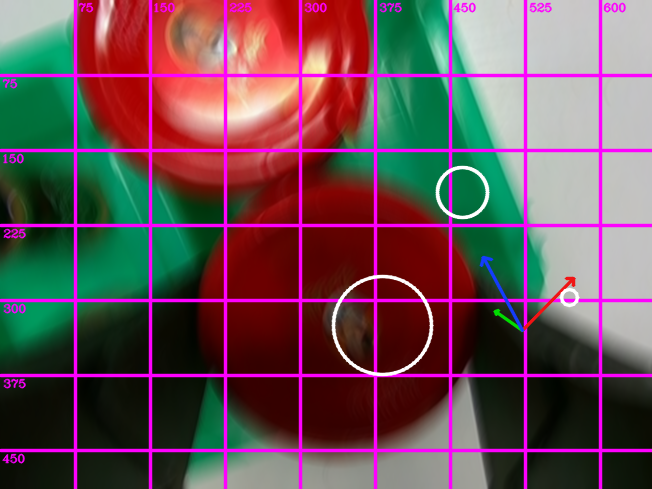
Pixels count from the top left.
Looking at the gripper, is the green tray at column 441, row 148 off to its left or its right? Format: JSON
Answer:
{"result": "right"}
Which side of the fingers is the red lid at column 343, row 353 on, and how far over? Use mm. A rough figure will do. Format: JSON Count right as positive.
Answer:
{"right_mm": 2}
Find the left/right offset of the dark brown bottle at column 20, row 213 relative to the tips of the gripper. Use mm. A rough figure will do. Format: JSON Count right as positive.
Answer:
{"right_mm": -110}
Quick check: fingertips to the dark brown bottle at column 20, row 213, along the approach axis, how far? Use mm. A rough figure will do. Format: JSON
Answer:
{"result_mm": 30}
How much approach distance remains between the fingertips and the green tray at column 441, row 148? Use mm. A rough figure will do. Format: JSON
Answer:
{"result_mm": 76}
